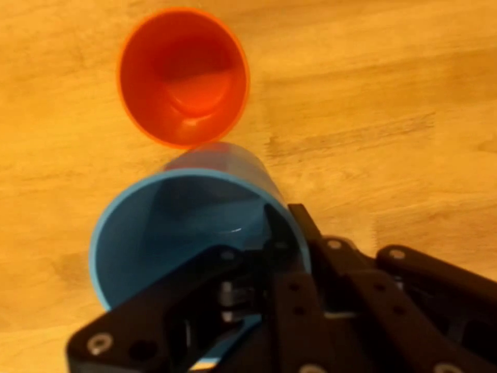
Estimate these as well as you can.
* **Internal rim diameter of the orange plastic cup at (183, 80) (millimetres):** 71 millimeters
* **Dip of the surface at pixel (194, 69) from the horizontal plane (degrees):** 6 degrees
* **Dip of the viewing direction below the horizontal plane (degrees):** 71 degrees
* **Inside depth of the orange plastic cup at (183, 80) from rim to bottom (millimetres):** 74 millimeters
